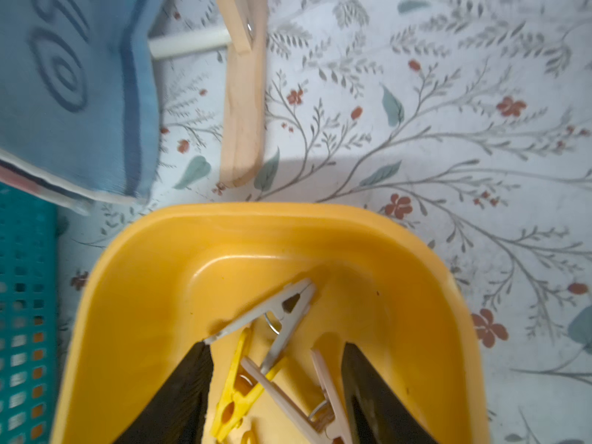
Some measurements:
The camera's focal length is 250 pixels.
Q: Tell me the distance between the camera and the wooden pin at x=329, y=388. Report lengths in cm.
A: Somewhere near 13.6 cm.
Q: what is distance of the beige pin at x=268, y=307 to the camera
Report lengths in cm.
A: Close to 14.8 cm.
Q: The yellow pin at x=232, y=399 is how far from the camera in cm?
A: The camera is 14.1 cm from the yellow pin at x=232, y=399.
Q: How far from the camera would you say pixel x=6, y=154 is in cm?
A: 11.6 cm.
Q: Please compute the straight-line distance between the yellow pin at x=232, y=399 and the wooden pin at x=329, y=388. Report lengths in cm.
A: It comes to 5.6 cm.
